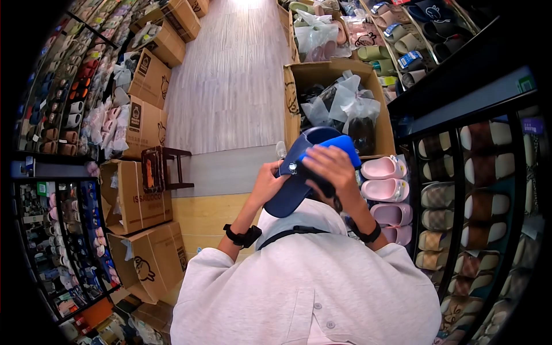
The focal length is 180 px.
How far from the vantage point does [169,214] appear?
1493 millimetres

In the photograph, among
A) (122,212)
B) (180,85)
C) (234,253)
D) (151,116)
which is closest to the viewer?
(234,253)

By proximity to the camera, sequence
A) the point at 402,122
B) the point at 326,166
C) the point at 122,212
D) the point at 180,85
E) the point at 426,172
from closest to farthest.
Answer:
the point at 326,166, the point at 426,172, the point at 402,122, the point at 122,212, the point at 180,85

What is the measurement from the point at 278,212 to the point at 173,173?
5.223ft

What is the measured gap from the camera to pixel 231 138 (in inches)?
62.74

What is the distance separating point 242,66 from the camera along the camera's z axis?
5.379ft

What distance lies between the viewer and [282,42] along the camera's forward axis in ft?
5.393

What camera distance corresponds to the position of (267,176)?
436mm

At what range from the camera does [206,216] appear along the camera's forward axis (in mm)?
1590

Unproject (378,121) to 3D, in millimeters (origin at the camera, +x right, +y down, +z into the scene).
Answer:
(525, -283, 830)

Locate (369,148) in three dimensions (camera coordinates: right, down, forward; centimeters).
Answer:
(48.7, -14.3, 88.6)

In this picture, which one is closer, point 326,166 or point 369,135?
point 326,166

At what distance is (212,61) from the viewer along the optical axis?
5.446 ft

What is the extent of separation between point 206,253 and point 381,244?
461 millimetres

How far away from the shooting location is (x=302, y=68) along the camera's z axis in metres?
0.792

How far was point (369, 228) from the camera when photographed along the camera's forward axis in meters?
0.389

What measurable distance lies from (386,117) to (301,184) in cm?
60.5

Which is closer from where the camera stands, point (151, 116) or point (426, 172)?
point (426, 172)

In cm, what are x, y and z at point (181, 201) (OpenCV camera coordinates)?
(-103.9, 28.3, 160.5)

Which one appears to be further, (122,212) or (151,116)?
(151,116)

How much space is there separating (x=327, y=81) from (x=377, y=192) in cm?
67.6

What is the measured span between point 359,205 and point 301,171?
158 millimetres

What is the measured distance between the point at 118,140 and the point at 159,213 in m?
0.787
